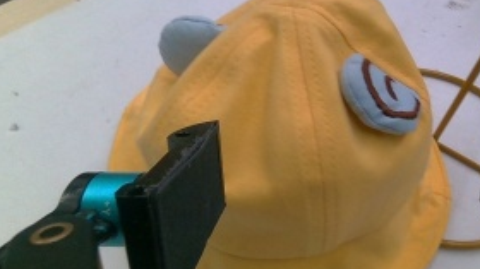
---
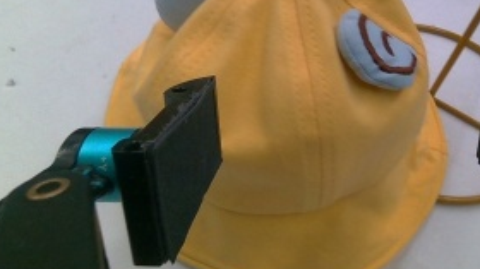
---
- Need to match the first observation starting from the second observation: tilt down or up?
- up
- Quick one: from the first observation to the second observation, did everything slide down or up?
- up
